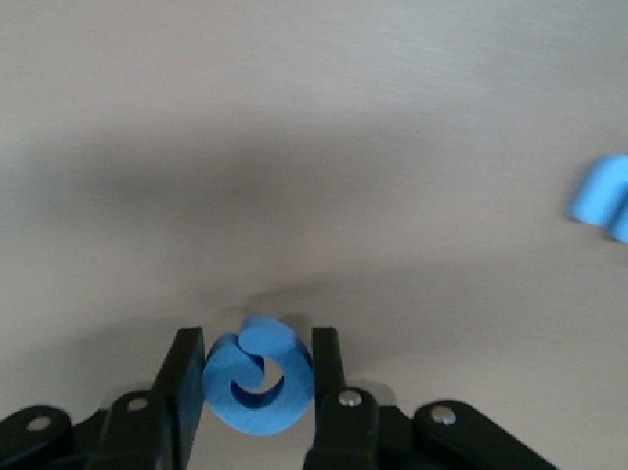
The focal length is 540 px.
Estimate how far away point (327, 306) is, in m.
0.173
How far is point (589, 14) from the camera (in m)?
0.160
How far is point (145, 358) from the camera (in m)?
0.177
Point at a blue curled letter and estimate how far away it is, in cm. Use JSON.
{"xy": [235, 362], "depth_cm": 14.9}
